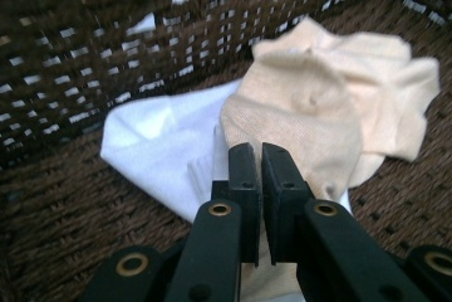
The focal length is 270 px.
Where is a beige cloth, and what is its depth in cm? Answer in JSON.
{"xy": [332, 98], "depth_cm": 16.5}
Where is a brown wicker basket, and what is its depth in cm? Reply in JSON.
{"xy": [58, 63], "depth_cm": 14.6}
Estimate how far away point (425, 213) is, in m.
0.163
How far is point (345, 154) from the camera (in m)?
0.134
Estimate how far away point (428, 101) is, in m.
0.192
